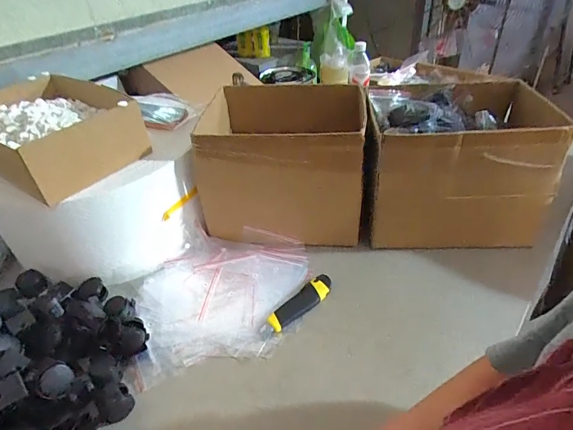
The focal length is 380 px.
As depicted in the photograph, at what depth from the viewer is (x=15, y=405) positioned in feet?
1.52

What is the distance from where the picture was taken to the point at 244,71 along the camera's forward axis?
1.14 meters

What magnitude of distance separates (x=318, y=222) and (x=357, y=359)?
26.2cm

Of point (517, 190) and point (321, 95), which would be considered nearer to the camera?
point (517, 190)

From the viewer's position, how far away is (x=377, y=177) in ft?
2.16

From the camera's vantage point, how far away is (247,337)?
607 millimetres

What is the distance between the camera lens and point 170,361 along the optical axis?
586mm

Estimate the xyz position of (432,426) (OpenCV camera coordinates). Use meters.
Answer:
(0.160, 0.231, 0.413)

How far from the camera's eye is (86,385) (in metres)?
0.53

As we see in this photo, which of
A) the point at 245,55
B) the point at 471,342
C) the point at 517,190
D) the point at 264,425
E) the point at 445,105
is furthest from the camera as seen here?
the point at 245,55

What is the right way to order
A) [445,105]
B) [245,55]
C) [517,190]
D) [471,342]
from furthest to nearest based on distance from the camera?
[245,55] → [445,105] → [517,190] → [471,342]

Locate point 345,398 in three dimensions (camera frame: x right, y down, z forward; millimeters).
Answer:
(84, 260, 535)

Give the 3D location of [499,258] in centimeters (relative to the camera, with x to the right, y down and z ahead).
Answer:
(41.1, 8.3, 73.0)

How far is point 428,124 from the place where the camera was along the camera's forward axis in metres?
0.70

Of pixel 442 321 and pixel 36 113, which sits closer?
pixel 442 321

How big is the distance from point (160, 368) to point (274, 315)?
0.623 feet

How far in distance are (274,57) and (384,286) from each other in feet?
4.46

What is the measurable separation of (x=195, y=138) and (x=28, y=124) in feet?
0.92

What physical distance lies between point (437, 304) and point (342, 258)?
190mm

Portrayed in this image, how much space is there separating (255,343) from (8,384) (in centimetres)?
32.4

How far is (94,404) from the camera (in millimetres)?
517

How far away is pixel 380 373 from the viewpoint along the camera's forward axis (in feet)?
1.82

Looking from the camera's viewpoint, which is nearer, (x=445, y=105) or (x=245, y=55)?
(x=445, y=105)
